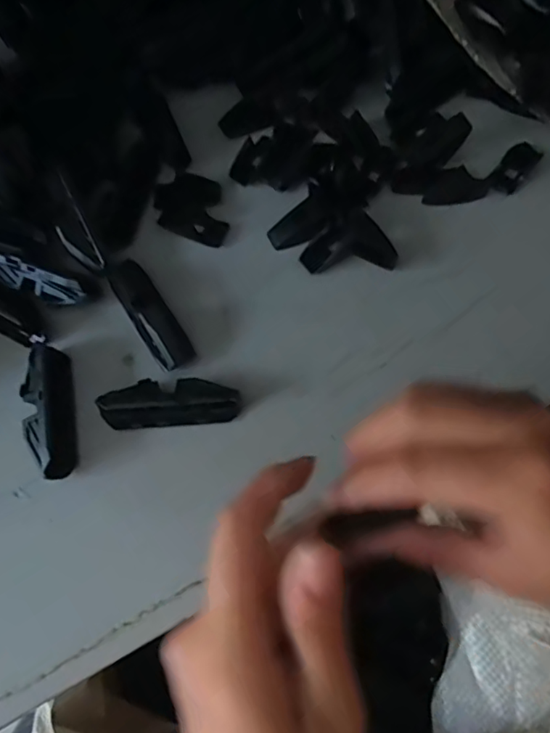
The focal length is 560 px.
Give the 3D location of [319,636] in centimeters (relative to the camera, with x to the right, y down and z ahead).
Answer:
(1.4, 8.4, 17.2)

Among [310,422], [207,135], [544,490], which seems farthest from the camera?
[207,135]

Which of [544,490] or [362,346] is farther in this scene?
[362,346]

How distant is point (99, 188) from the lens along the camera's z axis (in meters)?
0.334

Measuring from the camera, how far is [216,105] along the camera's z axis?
37.2 centimetres

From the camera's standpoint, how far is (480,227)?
345 millimetres

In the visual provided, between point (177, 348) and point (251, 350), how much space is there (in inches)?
1.62

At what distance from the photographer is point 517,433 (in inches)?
7.23

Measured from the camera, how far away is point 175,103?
37.5 cm

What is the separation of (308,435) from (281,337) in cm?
5.8

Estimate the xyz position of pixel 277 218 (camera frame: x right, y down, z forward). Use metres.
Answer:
(0.002, -0.091, 0.342)

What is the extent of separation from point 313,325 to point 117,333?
0.112m

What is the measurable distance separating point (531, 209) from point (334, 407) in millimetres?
185

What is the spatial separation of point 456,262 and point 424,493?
198mm

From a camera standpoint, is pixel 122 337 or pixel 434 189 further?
pixel 434 189

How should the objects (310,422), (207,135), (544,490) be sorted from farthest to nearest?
(207,135) > (310,422) > (544,490)

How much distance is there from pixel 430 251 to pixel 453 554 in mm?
198

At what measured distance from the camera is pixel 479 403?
0.194 meters

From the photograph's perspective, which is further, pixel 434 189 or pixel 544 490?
pixel 434 189

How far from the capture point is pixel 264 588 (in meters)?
0.181

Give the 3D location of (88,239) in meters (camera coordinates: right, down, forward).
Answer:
(-0.106, -0.072, 0.316)

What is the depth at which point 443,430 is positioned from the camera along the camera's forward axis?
188mm

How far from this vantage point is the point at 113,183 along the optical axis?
34.0 cm
